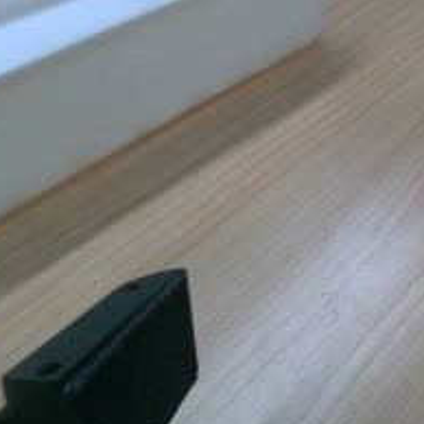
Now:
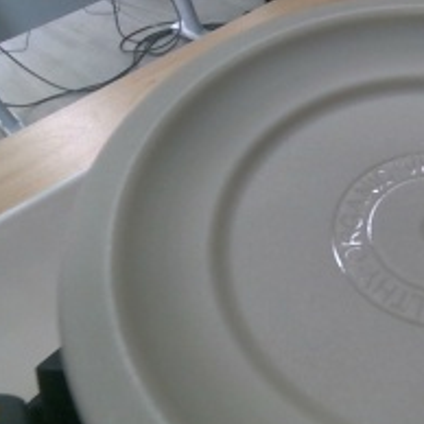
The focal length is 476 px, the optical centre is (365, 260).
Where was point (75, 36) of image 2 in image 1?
out of view
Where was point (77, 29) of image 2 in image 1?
out of view
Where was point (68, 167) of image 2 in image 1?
out of view
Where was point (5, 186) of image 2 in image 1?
out of view
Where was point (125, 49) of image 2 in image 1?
out of view
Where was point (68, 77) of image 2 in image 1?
out of view
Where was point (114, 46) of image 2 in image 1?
out of view
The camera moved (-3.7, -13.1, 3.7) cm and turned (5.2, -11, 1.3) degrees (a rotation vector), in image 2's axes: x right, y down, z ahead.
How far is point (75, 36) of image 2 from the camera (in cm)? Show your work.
In image 1: out of view, so can't triangulate
Depth: about 205.2 cm
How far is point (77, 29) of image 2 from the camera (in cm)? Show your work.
In image 1: out of view, so can't triangulate
Depth: about 208.8 cm
